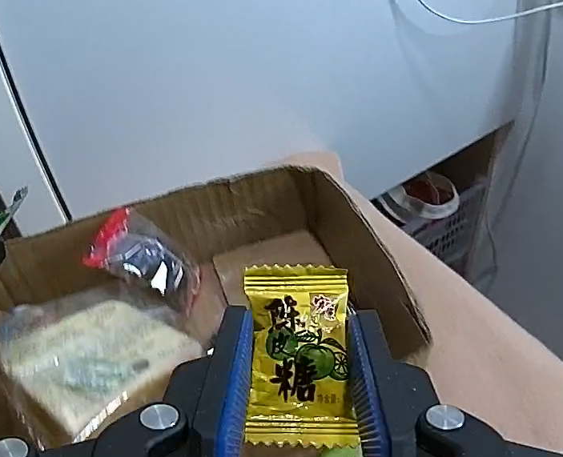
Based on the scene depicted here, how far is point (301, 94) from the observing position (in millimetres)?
439

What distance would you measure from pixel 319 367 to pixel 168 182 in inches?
12.68

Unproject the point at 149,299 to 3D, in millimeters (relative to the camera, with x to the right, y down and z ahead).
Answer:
(-77, 42, 281)

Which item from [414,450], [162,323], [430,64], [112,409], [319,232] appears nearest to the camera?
[414,450]

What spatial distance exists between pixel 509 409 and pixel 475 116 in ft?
1.552

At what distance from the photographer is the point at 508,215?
0.796 m

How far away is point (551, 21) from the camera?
1.798 feet

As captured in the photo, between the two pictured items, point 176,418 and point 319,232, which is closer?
point 176,418

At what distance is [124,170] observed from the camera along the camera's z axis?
383 millimetres

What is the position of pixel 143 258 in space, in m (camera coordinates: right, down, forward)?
(-0.082, 0.019, 0.288)

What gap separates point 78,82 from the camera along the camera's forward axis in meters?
0.318

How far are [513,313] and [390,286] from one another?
73.3cm

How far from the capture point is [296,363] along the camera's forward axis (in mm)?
119

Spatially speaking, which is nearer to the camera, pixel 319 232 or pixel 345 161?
pixel 319 232

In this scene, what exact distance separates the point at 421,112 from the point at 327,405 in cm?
49.6

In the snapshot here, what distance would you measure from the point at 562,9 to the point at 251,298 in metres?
0.627

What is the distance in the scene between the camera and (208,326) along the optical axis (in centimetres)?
31.3

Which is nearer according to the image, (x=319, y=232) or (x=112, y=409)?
(x=112, y=409)

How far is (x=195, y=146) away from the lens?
0.408 metres

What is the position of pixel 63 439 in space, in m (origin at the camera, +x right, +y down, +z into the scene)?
(-0.096, 0.094, 0.189)

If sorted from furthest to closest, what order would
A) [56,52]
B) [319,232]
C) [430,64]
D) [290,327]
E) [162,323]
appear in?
1. [430,64]
2. [319,232]
3. [56,52]
4. [162,323]
5. [290,327]

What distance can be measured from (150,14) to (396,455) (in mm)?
330

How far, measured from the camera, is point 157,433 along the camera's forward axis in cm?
7.5
